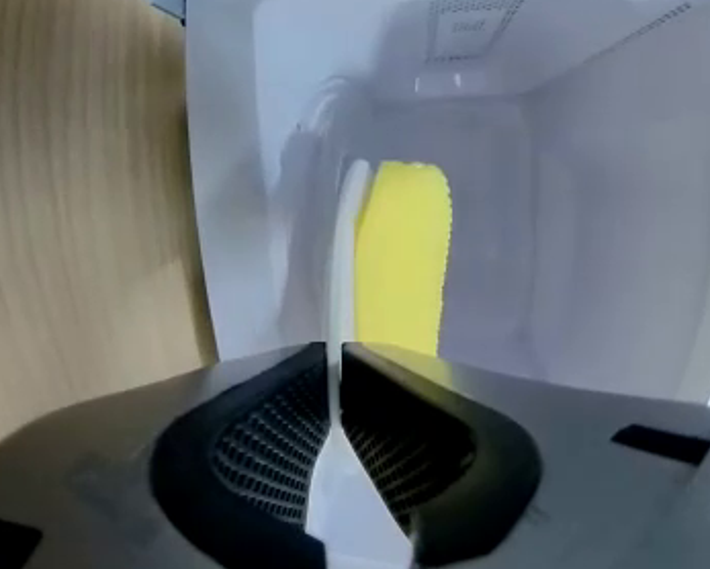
sensor-to-pixel (248, 404) distance (centimeters) = 8
the yellow corn located at (402, 252) range from camera (centimeters) = 14
which nearer pixel (428, 84) or pixel (387, 252) = pixel (387, 252)
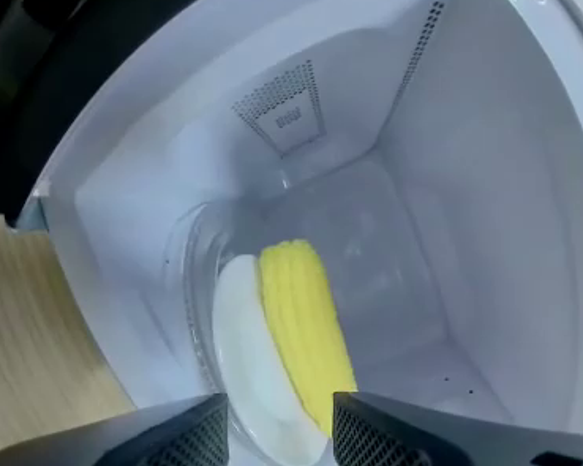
sensor-to-pixel (210, 465) distance (centimeters) = 6
pixel (353, 228) range from camera (centimeters) = 29
which nearer pixel (76, 169) or pixel (394, 368) = pixel (76, 169)
